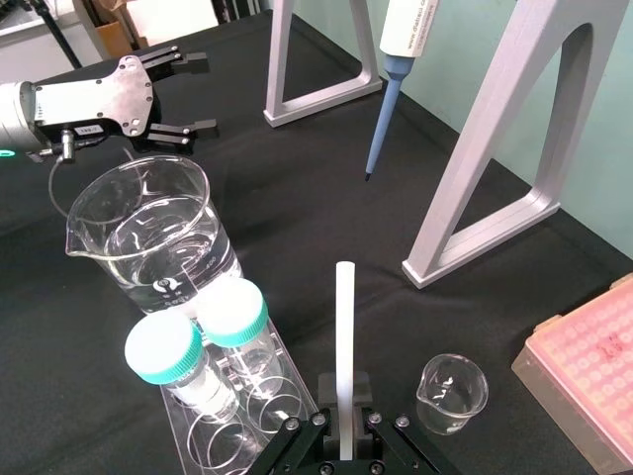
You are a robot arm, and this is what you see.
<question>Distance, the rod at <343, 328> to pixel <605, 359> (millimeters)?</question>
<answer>183 mm</answer>
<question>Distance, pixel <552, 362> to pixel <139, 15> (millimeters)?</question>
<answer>1683 mm</answer>
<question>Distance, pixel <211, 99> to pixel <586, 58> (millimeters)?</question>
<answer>450 mm</answer>
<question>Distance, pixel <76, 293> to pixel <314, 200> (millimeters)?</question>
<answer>242 mm</answer>
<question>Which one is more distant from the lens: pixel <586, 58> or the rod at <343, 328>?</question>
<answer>pixel <586, 58></answer>
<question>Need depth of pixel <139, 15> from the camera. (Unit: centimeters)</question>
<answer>140.7 cm</answer>
